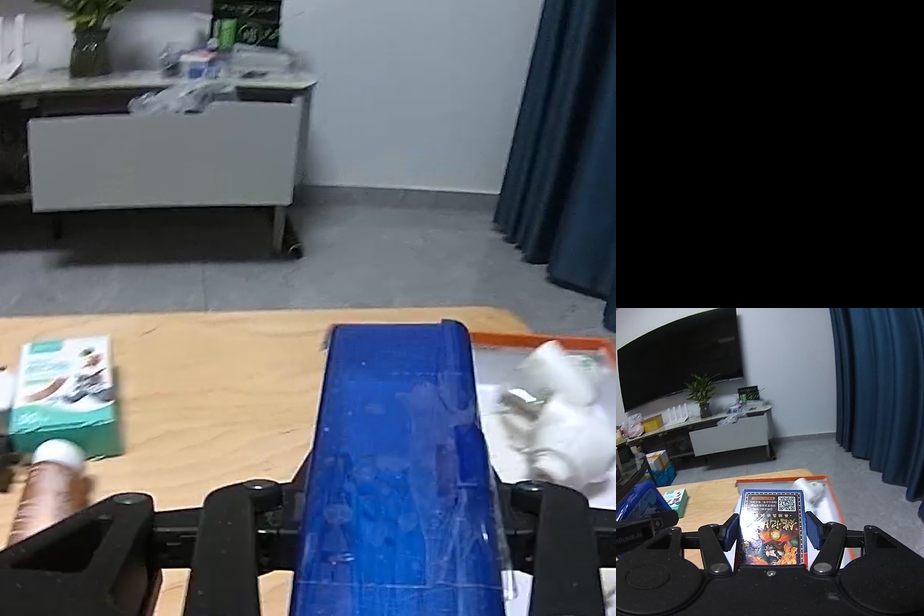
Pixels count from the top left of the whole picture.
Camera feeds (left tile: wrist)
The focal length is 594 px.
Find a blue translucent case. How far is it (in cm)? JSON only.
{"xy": [400, 480], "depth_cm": 9.6}
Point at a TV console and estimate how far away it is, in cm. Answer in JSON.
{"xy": [162, 163], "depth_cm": 115.8}
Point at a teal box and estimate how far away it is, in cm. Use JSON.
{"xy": [68, 397], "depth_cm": 33.2}
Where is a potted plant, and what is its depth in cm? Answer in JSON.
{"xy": [91, 12], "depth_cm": 111.6}
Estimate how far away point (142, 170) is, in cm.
115.1
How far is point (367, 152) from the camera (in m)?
1.792
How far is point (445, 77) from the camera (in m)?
1.701
